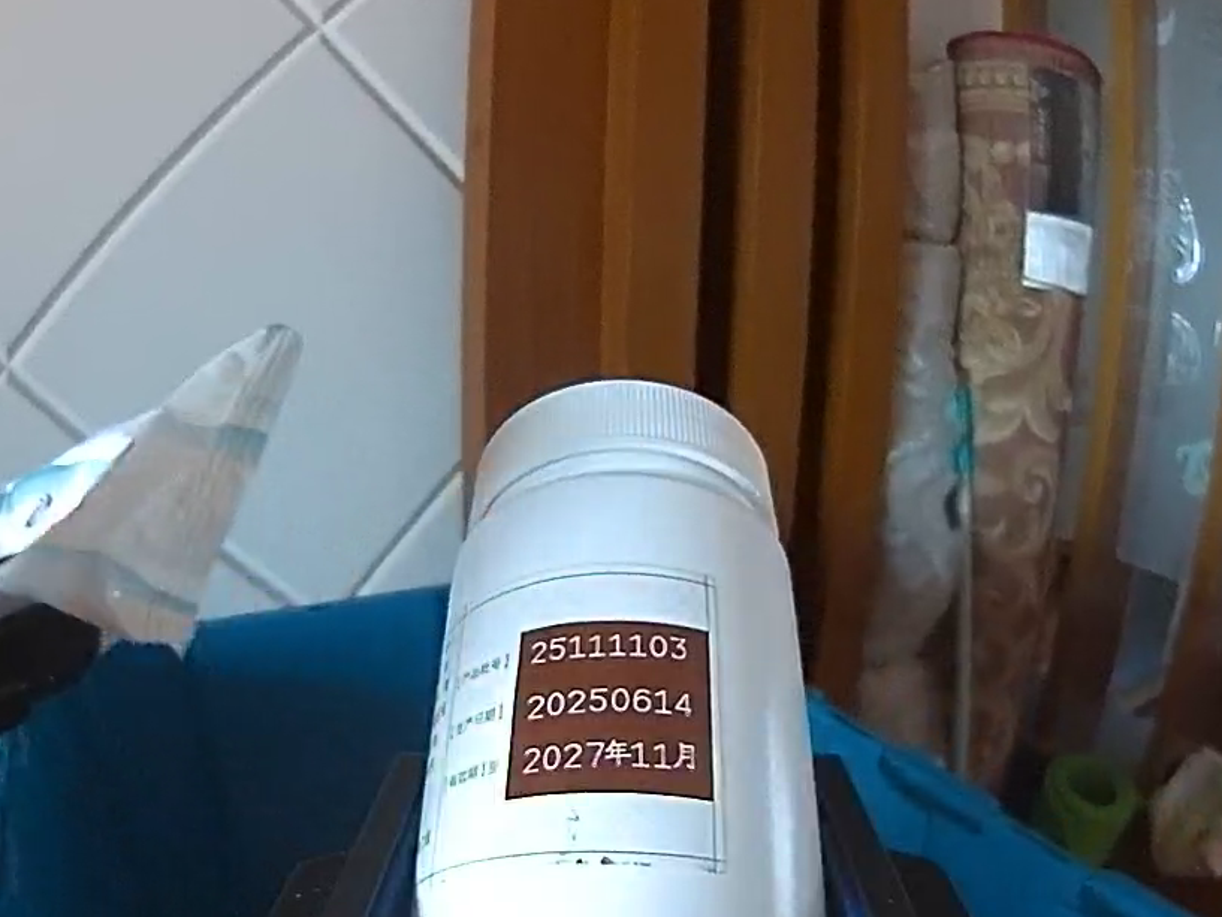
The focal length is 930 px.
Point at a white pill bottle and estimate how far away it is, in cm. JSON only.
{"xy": [616, 881], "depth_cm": 8.3}
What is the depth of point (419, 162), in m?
0.82
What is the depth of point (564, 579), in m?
0.11
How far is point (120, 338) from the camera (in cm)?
72.8
